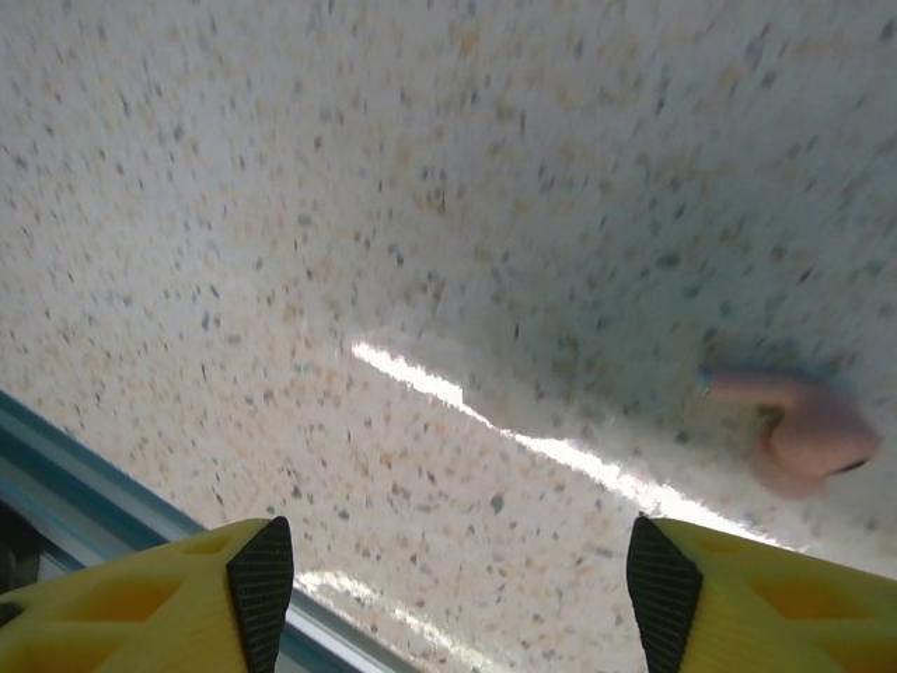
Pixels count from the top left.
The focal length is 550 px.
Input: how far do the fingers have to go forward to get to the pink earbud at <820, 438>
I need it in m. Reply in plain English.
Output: Along the gripper's pointing direction, the pink earbud at <820, 438> lies ahead of the fingertips by 0.023 m.
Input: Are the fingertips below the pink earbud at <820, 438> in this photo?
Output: Yes.
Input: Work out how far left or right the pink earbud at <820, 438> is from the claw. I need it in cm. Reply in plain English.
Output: To line the gripper up with the pink earbud at <820, 438>, it needs to move 7.4 cm to the right.
